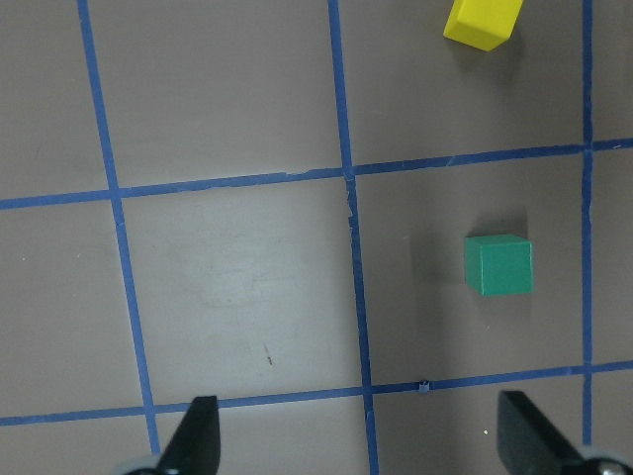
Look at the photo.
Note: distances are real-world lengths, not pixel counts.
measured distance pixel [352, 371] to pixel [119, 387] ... 10.1 inches
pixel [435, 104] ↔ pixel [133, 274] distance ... 14.0 inches
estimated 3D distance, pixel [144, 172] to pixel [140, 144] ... 1.1 inches
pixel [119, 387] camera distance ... 19.8 inches
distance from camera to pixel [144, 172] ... 18.3 inches
